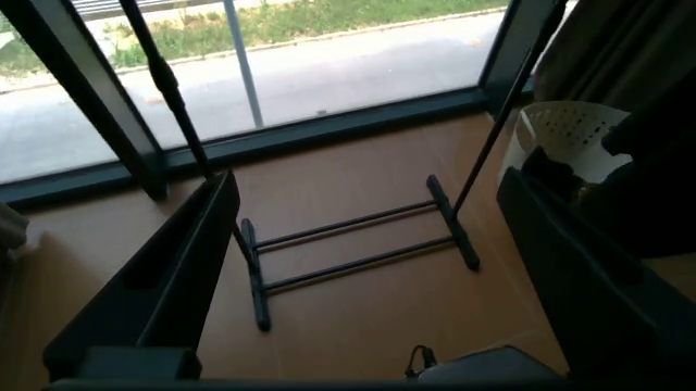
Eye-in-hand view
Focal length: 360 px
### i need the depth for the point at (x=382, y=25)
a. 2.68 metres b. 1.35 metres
b. 1.35 metres

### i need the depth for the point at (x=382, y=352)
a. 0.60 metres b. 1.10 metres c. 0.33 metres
b. 1.10 metres

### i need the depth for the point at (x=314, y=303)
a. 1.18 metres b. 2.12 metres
a. 1.18 metres

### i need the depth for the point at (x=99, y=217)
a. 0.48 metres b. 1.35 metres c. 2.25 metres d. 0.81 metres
b. 1.35 metres

